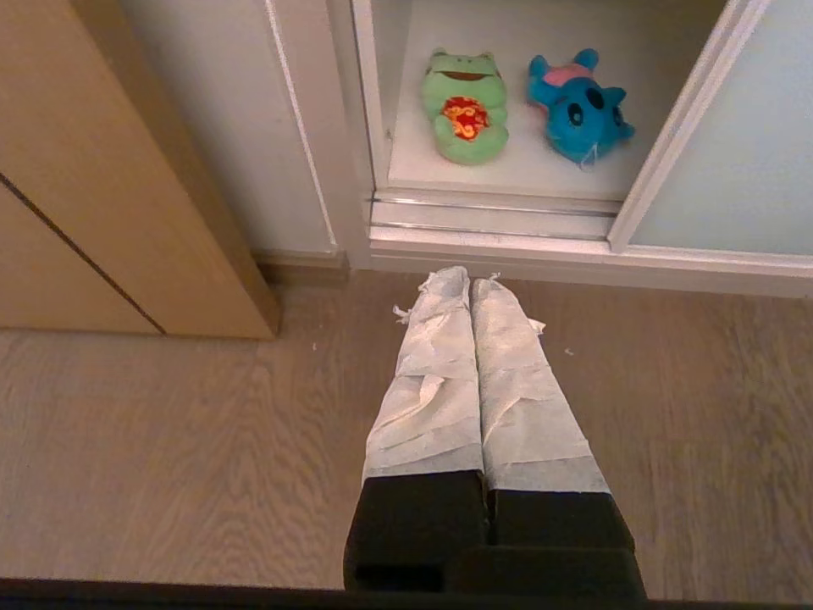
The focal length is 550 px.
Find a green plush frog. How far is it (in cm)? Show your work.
Pixel: (462, 83)
Endpoints: (462, 56), (466, 163)
Size in pixels = √((466 − 462)² + (163 − 56)²) = 107 px
True size ≈ 15.9 cm
Depth = focal length × true size ÷ size in pixels = 550 × 15.9 ÷ 107 = 81.7 cm
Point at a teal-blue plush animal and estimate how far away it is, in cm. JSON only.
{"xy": [590, 128], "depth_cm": 73.6}
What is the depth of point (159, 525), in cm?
66.8
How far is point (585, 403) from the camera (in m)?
0.725
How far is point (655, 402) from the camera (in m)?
0.725
